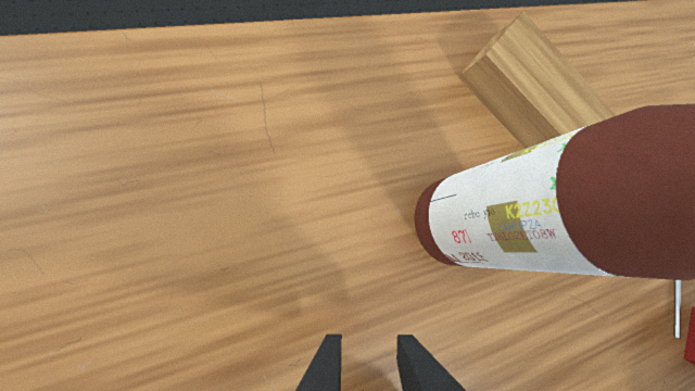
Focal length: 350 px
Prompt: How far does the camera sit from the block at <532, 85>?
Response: The distance from the camera to the block at <532, 85> is 18.6 centimeters.

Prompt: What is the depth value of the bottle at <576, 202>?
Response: Along the camera's viewing axis, the bottle at <576, 202> is 9.3 centimeters out.

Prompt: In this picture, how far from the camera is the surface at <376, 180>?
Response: The camera's distance to the surface at <376, 180> comes out to 17.8 centimeters.

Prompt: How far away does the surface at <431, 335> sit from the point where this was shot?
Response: In this image, the depth of the surface at <431, 335> is roughly 17.4 centimeters.

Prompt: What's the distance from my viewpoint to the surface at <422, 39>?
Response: The surface at <422, 39> is at a depth of 20.0 centimeters.

